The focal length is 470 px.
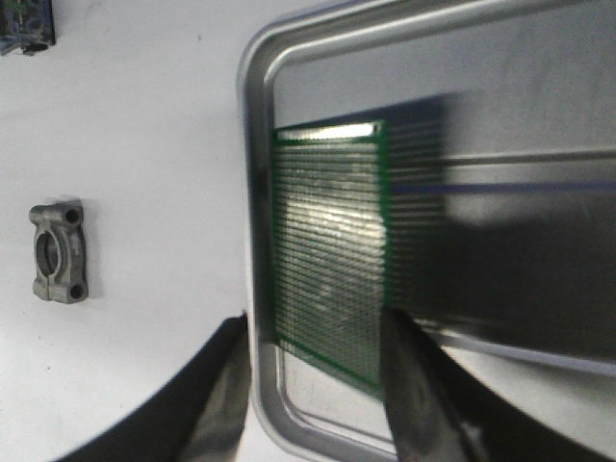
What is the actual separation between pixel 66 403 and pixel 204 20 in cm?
23.7

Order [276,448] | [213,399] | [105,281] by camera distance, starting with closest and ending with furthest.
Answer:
[213,399] < [276,448] < [105,281]

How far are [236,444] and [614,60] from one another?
0.12 metres

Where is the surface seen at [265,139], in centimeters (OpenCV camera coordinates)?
(-1.4, -2.9, 17.0)

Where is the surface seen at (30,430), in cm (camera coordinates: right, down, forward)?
(-18.6, 14.3, 32.4)

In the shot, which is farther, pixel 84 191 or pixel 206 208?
pixel 84 191

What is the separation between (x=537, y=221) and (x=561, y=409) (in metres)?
0.05

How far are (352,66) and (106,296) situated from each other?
0.589 feet

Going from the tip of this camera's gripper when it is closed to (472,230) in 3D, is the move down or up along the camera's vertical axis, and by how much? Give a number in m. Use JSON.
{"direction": "up", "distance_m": 0.029}

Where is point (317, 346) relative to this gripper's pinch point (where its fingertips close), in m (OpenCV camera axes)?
(0.001, 0.012, 0.049)

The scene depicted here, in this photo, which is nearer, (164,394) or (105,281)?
(164,394)

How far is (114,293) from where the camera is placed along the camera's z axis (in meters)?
0.24

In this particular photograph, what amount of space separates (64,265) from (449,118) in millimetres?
212

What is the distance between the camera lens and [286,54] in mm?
162

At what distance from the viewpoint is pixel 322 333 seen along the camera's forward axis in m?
0.16

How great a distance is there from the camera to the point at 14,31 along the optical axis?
240 mm

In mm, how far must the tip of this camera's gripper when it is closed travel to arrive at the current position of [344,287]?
43

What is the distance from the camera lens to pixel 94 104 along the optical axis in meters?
0.24

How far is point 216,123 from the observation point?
0.19 meters

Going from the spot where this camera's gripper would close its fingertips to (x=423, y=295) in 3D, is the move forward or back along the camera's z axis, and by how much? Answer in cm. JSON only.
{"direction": "forward", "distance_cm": 2.4}

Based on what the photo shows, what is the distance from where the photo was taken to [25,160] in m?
0.29

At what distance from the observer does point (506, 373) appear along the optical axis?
0.13 m

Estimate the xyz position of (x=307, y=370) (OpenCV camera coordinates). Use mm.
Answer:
(1, 54, 170)

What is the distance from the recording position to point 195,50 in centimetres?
19.3

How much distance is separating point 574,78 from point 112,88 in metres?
0.20

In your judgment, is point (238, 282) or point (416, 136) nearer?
point (416, 136)

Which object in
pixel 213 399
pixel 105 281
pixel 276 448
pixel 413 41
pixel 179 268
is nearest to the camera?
pixel 213 399
